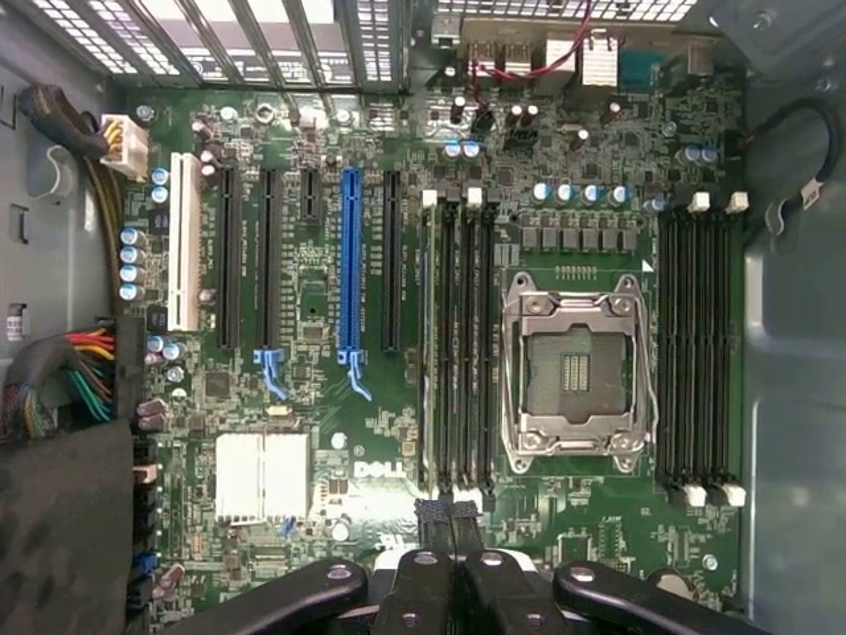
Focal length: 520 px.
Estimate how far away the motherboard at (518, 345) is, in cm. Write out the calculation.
Actual span ~ 30.7 cm
Opposite edges: (145, 358), (741, 338)
Span in pixels = sqrt((741 - 145)**2 + (358 - 338)**2) = 596 px
Distance = focal length * actual span / span in pixels = 520 * 30.7 / 596 = 26.8 cm
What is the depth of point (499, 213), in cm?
27.2
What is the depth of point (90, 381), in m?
0.228
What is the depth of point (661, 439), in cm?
27.1
